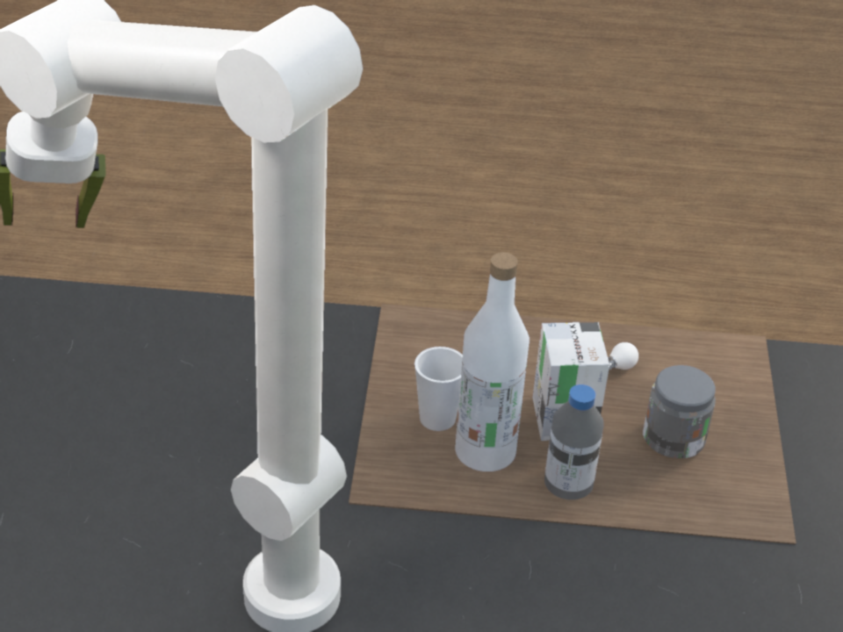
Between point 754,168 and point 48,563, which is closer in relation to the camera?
point 48,563

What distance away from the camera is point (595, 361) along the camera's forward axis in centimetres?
174.7

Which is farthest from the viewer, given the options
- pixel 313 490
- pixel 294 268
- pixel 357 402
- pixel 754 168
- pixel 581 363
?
pixel 754 168

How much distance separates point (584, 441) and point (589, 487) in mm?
90

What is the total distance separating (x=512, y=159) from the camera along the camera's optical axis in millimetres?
3679

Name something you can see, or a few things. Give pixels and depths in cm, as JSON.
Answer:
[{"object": "bottle", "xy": [574, 445], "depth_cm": 168.7}, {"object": "jar", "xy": [680, 412], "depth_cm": 175.6}]

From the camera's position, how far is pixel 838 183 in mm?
3657

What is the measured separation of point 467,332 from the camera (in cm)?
167.9

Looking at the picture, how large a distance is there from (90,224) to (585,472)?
1.985 meters

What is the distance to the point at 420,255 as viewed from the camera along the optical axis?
11.026ft

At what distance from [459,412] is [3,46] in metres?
0.744

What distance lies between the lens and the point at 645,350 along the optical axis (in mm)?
1961

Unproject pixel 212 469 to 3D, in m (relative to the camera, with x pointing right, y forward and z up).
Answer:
(-0.255, 1.766, -0.187)

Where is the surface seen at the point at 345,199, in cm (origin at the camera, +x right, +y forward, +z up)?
(-18.5, 351.7, 28.4)

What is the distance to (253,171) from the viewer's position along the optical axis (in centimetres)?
122.9

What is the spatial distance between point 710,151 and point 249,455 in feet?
7.423

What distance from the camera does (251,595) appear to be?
1578 mm

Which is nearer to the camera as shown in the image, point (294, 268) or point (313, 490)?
point (294, 268)
